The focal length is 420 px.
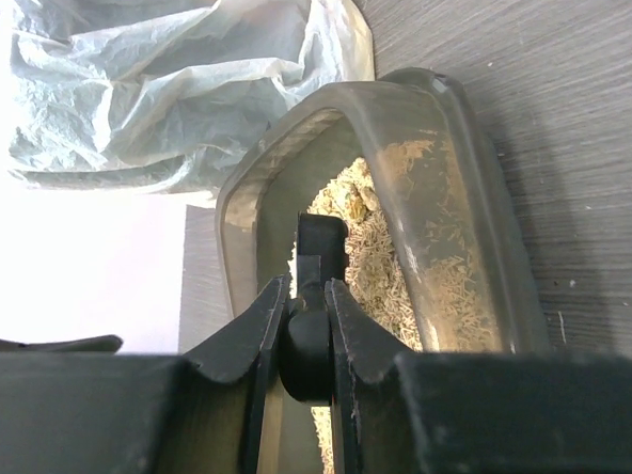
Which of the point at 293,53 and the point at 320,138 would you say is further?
the point at 293,53

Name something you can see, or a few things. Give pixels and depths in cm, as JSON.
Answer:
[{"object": "whitish plastic liner", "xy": [170, 72], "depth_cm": 32.9}]

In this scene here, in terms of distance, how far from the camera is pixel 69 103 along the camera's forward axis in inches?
11.85

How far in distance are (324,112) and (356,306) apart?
169 millimetres

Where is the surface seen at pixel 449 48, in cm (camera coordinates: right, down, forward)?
(10.0, -14.1, 31.2)

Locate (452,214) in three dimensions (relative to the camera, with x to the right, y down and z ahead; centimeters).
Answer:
(6.6, -1.1, 20.3)

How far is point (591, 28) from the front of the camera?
0.23m

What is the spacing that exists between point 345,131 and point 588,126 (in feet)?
0.53

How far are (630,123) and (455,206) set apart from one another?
0.332 feet

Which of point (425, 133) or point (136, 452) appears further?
point (425, 133)

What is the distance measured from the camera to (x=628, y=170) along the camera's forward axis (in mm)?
210

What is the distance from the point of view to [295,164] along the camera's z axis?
371mm

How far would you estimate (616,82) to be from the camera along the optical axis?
21.8cm

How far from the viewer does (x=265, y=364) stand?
0.08 metres

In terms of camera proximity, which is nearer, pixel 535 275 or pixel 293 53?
pixel 535 275

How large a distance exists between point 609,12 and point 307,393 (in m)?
0.25

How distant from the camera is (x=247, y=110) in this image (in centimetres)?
38.8

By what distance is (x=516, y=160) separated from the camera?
26.1 centimetres
